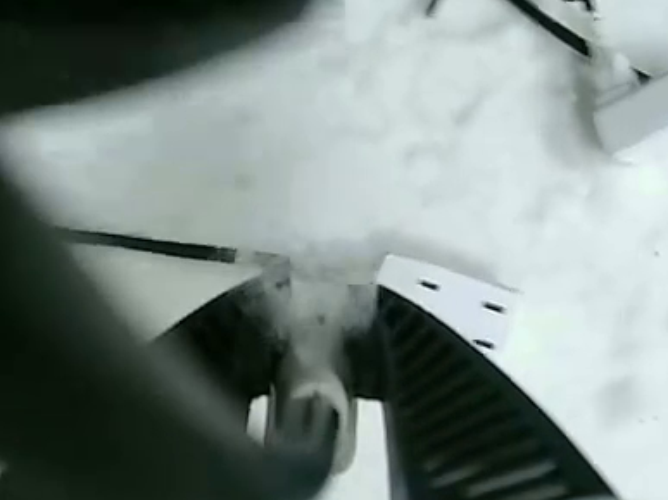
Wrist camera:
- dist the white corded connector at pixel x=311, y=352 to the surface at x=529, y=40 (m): 0.22
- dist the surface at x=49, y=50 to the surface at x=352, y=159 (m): 0.19
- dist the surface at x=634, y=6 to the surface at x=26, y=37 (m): 0.28
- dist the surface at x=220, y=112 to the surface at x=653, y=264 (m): 0.16
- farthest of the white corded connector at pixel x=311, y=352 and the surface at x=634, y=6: surface at x=634, y=6
